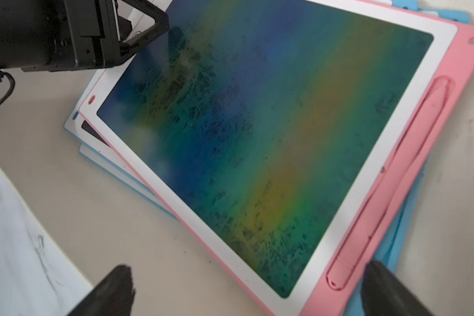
(1) Looking at the image, how far left or right of the fingertips is the pink-framed writing tablet near (265, 127)? [cm] Round it.
Solution: 1 cm right.
(2) How far forward is the pink-framed writing tablet near (265, 127), measured from the fingertips along where the gripper points? [cm] Round it.
Solution: 10 cm.
